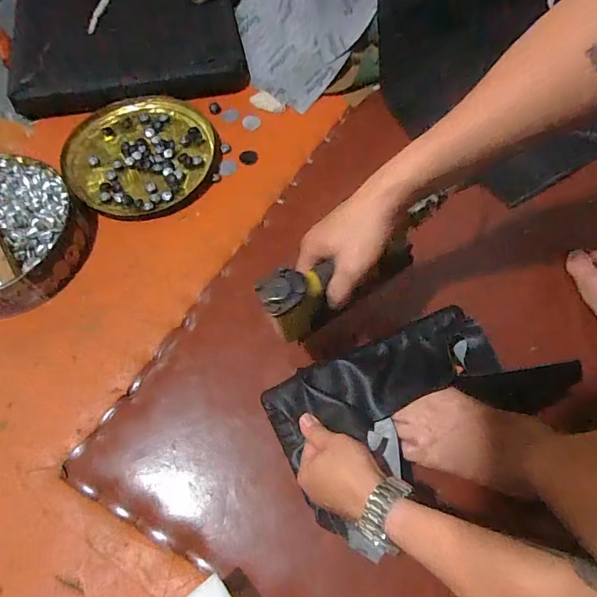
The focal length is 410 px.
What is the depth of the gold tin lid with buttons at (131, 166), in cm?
70.4
